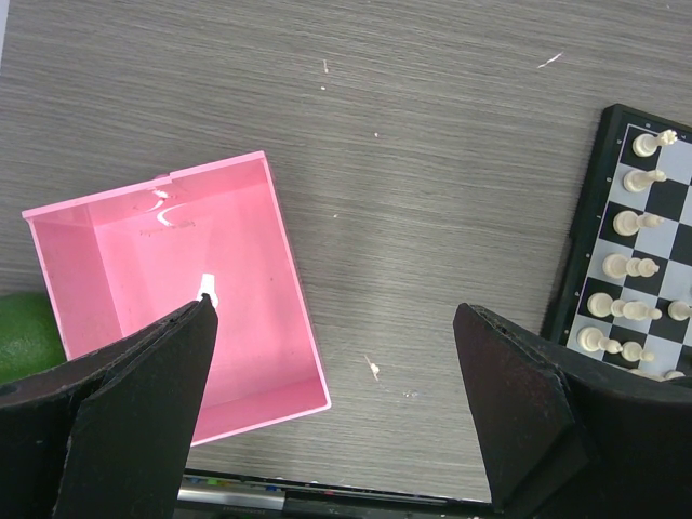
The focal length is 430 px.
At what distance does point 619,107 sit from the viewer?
337 mm

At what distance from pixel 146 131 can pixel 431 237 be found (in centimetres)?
24.0

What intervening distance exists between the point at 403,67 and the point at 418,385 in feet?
0.85

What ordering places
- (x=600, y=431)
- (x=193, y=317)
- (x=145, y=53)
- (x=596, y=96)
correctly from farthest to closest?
(x=596, y=96) → (x=145, y=53) → (x=193, y=317) → (x=600, y=431)

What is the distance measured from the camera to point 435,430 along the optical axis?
34.7 centimetres

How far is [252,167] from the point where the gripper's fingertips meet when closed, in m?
0.16

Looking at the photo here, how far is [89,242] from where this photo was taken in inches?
12.30

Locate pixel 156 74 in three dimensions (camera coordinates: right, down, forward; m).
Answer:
(-0.149, -0.146, 0.328)

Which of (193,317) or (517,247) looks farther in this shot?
(517,247)

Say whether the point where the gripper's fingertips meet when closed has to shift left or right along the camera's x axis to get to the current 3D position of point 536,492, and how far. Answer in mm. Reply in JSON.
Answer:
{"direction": "right", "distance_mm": 44}

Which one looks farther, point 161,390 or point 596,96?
point 596,96

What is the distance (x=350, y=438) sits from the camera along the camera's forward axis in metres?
0.34

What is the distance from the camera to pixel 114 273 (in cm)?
32.6

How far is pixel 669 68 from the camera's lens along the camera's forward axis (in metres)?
0.35

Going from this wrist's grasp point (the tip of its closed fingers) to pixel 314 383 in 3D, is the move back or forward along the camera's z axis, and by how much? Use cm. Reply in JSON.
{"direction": "forward", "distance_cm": 17.2}

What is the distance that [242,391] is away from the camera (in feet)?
1.10

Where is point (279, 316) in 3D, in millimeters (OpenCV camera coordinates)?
(-53, 43, 336)

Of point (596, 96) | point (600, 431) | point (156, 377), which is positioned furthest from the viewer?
point (596, 96)

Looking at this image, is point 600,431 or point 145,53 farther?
point 145,53

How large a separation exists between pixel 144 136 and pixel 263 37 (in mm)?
122

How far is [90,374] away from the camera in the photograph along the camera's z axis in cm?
8.2

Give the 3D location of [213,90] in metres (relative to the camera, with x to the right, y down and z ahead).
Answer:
(-0.105, -0.135, 0.331)

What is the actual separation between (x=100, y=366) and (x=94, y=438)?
0.053 feet

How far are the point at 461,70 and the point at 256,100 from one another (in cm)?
16.7

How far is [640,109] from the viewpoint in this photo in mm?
354

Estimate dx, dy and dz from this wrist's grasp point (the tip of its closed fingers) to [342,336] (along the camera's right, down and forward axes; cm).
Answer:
(-0.1, 4.2, 19.2)

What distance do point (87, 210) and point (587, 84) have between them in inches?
15.49
